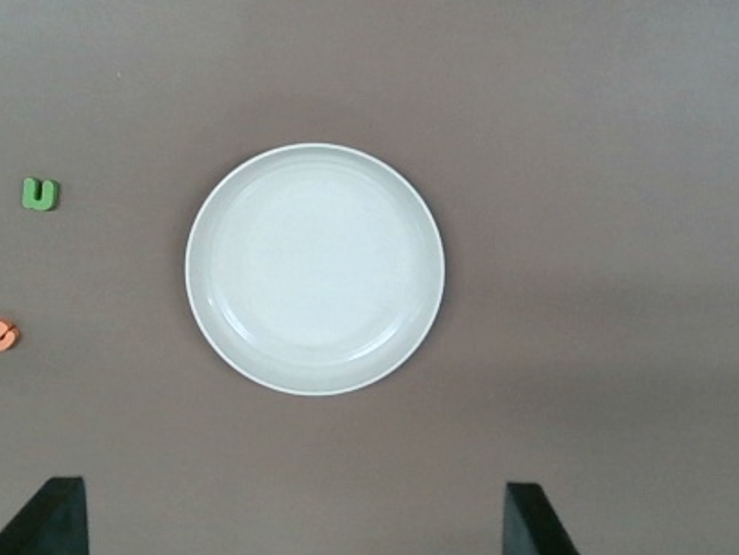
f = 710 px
Prompt: Can you measure the point at (671, 113) to the point at (651, 182)? Answer in cm. Just the number.
Response: 5.6

Prompt: depth from camera for the point at (651, 182)
Answer in cm. Just the number.
Response: 56.4

Prompt: I need the actual distance from the point at (591, 147) to the point at (78, 438), not the on-screen one. Answer in cm. Just the number.
Response: 48.2

